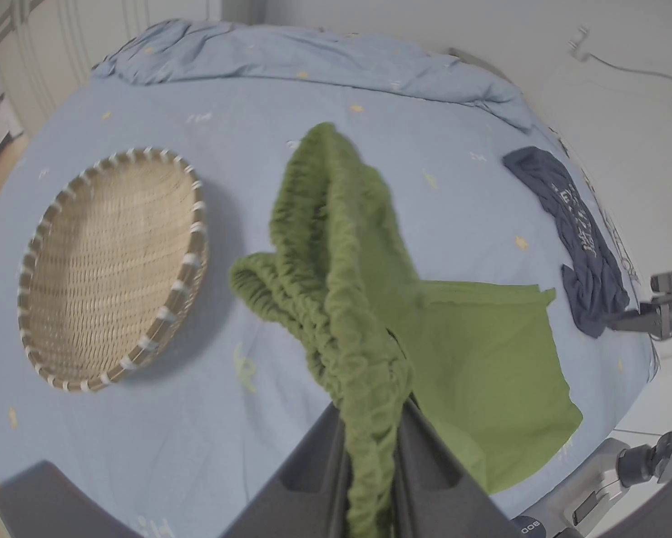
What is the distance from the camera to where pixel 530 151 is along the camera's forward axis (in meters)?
0.440

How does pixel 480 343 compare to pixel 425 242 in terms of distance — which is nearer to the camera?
pixel 480 343

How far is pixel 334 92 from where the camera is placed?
0.487 metres

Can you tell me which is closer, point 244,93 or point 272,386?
point 272,386

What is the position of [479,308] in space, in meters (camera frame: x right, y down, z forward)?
(0.202, 0.056, 0.291)

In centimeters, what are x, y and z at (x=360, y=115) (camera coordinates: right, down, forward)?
(4.4, -33.2, 45.5)

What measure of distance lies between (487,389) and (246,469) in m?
0.303

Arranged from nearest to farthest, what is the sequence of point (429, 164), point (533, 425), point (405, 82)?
1. point (533, 425)
2. point (429, 164)
3. point (405, 82)

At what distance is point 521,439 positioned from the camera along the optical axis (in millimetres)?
209

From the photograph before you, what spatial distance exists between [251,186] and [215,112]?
23.7 centimetres

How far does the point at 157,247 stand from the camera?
272mm

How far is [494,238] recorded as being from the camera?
14.53 inches

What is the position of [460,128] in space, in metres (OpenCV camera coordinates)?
(0.320, -0.383, 0.520)

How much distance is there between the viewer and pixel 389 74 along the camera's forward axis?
517mm

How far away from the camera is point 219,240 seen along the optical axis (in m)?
0.290

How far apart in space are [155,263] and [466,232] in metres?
0.465

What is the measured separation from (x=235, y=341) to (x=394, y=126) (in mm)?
505

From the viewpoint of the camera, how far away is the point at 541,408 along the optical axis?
23.5 cm

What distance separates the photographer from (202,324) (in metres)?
0.246

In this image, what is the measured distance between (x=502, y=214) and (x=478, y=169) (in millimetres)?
128

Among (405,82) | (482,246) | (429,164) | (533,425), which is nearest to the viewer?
(533,425)

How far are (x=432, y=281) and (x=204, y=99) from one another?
23.01 inches

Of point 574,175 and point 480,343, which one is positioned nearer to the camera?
point 480,343
